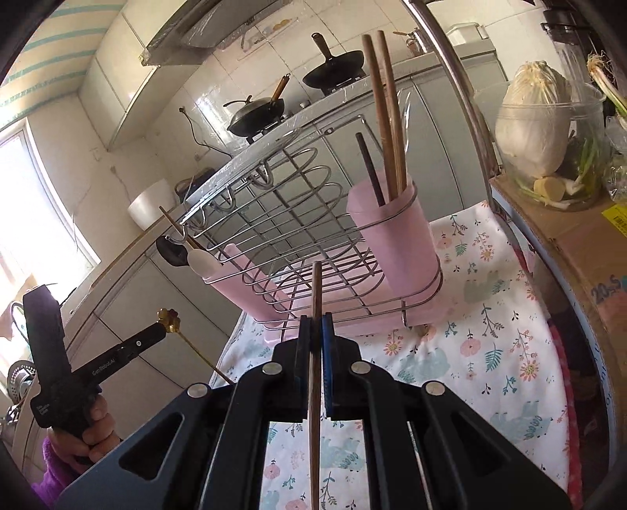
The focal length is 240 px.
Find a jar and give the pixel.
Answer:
(537, 118)

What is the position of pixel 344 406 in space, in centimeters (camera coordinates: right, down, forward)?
(0.9, 4.7, 6.6)

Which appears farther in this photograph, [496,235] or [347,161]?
[347,161]

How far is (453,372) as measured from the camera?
18.9cm

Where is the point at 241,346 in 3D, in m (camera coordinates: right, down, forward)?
(-0.132, 0.157, 0.401)

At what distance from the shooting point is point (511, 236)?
9.66 inches

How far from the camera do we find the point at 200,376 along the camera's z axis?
0.874 m

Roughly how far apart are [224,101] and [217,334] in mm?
1384

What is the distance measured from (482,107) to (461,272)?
0.236 meters

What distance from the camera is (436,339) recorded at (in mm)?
231

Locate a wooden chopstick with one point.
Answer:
(316, 286)

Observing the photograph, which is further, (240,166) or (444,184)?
(240,166)

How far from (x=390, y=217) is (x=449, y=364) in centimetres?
16.1

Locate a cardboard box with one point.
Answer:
[580,243]

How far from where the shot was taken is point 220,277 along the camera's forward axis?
0.879ft

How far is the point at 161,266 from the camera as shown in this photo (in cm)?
89.1

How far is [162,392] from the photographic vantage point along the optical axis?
0.690 meters

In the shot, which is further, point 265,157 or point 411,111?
point 411,111

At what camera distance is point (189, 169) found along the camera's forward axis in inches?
61.80

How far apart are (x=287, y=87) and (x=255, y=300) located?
1339mm
